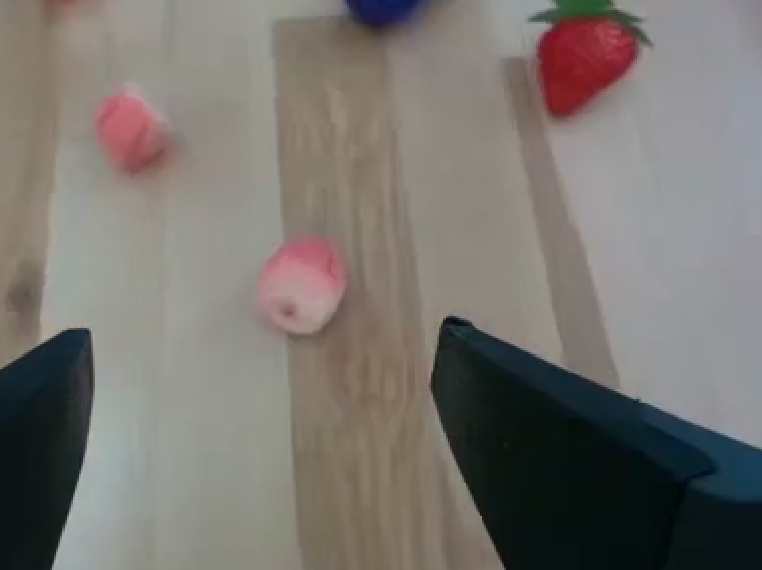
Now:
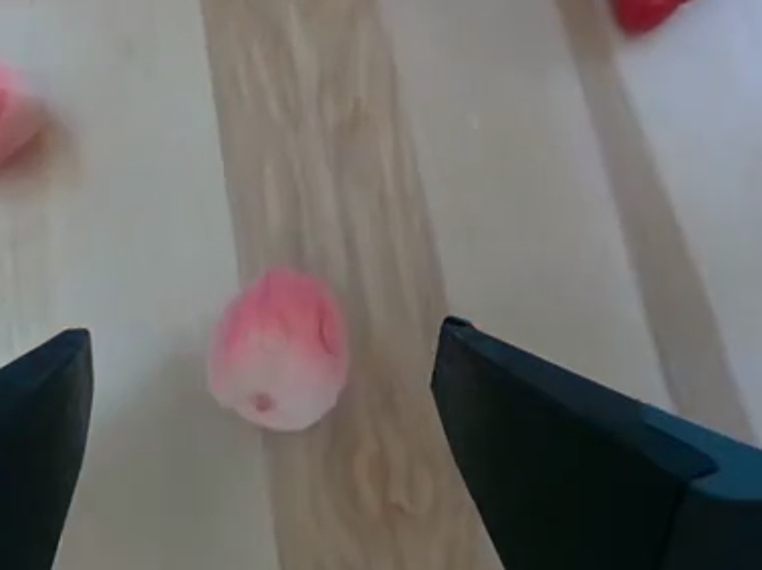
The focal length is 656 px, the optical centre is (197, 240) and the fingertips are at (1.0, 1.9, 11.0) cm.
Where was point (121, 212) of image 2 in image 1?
[212, 200]
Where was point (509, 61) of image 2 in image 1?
[472, 130]
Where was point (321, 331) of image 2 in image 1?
[329, 268]
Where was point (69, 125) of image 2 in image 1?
[184, 145]
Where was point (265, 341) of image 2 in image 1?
[293, 269]
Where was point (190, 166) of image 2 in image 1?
[258, 176]
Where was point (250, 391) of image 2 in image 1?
[281, 304]
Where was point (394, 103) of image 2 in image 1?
[393, 151]
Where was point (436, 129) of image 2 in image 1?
[420, 169]
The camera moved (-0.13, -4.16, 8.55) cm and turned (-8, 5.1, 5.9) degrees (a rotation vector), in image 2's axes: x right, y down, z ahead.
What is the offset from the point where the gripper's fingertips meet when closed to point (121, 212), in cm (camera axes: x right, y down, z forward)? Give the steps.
Match in image 1: (212, 200)
Lens distortion: small
With the camera's turn undone = (212, 200) rotated by (8, -5.1, -5.9) degrees = (144, 108)
Disparity in y = 108 − 212 = -104 px
Pixels from centre = 108 − 240 = -132 px
Depth = (focal length × move down − pixels from centre × move ahead) ÷ disparity = (656 × (-4.16) − (-132) × 8.55) ÷ (-104) = (-2728.96 − (-1128.6)) ÷ (-104) = -1600.36 ÷ (-104) = 15.4 cm
Right of the camera = (x − centre x) × depth ÷ focal length = (121 − 197) × 15.4 ÷ 656 = -1.8 cm
Down from the camera = (y − centre y) × depth ÷ focal length = (212 − 240) × 15.4 ÷ 656 = -0.7 cm
From the fingertips = (right, down, depth) − fingertips = (-1.8, -0.7, 15.4) − (1.0, 1.9, 11.0) = (-2.8, -2.6, 4.4) cm
Would the fingertips close on that exact spot? no
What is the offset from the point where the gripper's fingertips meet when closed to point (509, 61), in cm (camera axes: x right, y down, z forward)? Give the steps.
Match in image 1: (472, 130)
Lens distortion: small
With the camera's turn undone = (472, 130) rotated by (8, -5.1, -5.9) degrees = (397, 13)
Disparity in x = 397 − 509 = -112 px
Pixels from centre = 397 − 197 = 200 px
Depth = (focal length × move right − pixels from centre × move ahead) ÷ disparity = (656 × (-0.13) − 200 × 8.55) ÷ (-112) = (-85.28 − 1710) ÷ (-112) = -1795.28 ÷ (-112) = 16.0 cm
Right of the camera = (x − centre x) × depth ÷ focal length = (509 − 197) × 16.0 ÷ 656 = 7.6 cm
Down from the camera = (y − centre y) × depth ÷ focal length = (61 − 240) × 16.0 ÷ 656 = -4.4 cm
From the fingertips = (right, down, depth) − fingertips = (7.6, -4.4, 16.0) − (1.0, 1.9, 11.0) = (6.6, -6.3, 5.0) cm
Would the fingertips close on that exact spot? no
